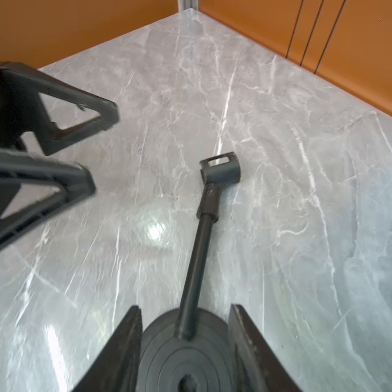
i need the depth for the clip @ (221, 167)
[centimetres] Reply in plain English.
In this image, the depth of the clip @ (221, 167) is roughly 27.2 cm.

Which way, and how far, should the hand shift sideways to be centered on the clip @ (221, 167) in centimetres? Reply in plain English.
With respect to the gripper tips, the lateral displacement of the clip @ (221, 167) is 4.1 cm to the right.

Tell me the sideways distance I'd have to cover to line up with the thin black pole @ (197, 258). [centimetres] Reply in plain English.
The left/right displacement of the thin black pole @ (197, 258) relative to the tool tip is 1.0 cm to the right.

